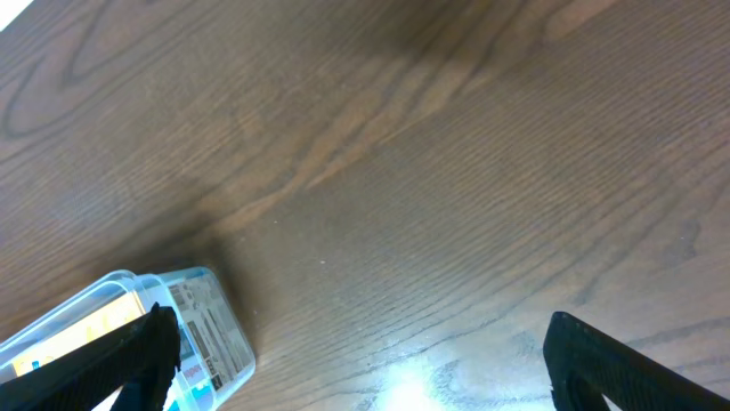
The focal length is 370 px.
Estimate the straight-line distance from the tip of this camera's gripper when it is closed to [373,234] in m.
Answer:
0.213

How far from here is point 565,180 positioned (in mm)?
269

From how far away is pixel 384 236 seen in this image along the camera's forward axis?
305 mm

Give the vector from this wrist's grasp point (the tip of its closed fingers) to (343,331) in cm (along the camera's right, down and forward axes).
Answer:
(-1.5, 7.4, 22.1)

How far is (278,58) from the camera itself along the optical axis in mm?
327

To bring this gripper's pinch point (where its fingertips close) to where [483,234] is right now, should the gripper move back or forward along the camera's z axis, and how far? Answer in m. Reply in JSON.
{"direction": "forward", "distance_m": 0.190}

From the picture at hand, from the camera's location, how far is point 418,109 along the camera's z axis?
0.972ft

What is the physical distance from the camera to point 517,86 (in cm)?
27.7

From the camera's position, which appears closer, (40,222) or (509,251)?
(509,251)

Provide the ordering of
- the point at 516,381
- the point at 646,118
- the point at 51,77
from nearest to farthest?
the point at 646,118, the point at 516,381, the point at 51,77

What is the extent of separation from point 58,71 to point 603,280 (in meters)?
0.553

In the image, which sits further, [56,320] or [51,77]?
[51,77]

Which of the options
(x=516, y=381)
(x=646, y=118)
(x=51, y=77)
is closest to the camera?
(x=646, y=118)

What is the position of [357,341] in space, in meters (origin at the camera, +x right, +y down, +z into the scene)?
(-0.003, 0.117, 0.313)

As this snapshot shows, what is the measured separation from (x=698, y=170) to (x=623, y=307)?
0.346 ft

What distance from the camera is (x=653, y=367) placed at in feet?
0.217

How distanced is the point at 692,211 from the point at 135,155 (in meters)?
0.472

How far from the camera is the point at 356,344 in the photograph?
31.3 centimetres

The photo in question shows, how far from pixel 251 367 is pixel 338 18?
0.312m

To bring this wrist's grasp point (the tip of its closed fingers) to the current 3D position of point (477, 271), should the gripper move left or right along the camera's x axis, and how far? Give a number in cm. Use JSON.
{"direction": "right", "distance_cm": 9.0}

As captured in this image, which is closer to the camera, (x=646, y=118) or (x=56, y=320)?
(x=646, y=118)

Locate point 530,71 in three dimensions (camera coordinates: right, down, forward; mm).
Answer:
(126, -99, 274)

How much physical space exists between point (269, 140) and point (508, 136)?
0.656 feet

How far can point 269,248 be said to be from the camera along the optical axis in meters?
0.333

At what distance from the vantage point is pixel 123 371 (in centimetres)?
7.4

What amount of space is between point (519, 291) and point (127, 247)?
0.372m

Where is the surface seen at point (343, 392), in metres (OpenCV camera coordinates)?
(-0.015, 0.162, 0.317)
